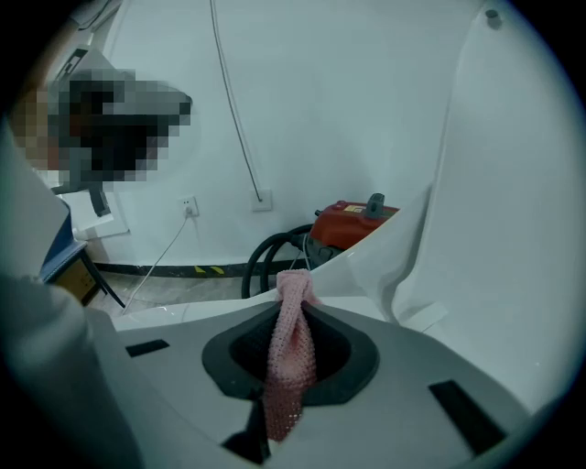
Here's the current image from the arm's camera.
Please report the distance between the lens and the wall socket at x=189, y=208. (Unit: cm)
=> I'd estimate 55.0 centimetres.
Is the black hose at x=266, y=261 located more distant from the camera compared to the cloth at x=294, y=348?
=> yes
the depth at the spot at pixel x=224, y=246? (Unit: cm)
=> About 64.9 centimetres.
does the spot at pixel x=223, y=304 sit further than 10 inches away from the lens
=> no
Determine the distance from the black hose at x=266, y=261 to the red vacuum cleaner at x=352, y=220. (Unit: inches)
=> About 17.1 inches, straight-line.
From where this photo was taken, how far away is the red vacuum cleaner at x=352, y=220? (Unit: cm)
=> I'd estimate 31.7 centimetres.
